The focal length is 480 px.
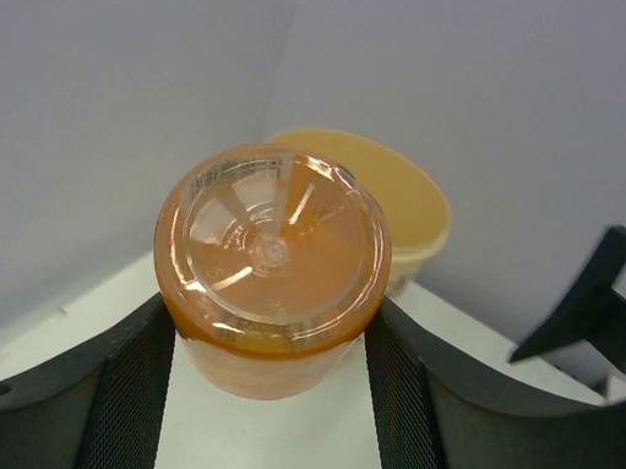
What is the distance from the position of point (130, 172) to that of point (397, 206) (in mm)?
357

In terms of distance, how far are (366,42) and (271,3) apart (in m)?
0.163

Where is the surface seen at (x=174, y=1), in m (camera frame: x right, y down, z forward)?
(-0.155, -0.260, 0.528)

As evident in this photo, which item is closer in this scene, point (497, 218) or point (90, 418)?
point (90, 418)

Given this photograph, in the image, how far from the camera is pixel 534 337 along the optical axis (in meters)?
0.355

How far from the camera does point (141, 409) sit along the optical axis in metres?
0.112

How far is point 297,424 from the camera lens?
22.48 inches

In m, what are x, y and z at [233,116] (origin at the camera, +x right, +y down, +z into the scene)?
(-0.129, -0.188, 0.765)

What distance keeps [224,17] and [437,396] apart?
643 mm

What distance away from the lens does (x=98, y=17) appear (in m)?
0.450

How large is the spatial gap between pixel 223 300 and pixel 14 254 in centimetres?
49.6

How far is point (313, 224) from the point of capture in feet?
0.418

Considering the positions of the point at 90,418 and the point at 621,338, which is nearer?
the point at 90,418

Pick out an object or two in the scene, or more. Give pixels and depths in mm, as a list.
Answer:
- stubby orange bottle [271, 252]: 122 mm

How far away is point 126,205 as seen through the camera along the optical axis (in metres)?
0.633

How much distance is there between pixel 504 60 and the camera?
26.84 inches

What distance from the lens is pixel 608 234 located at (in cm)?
34.4

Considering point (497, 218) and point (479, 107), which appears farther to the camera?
point (497, 218)
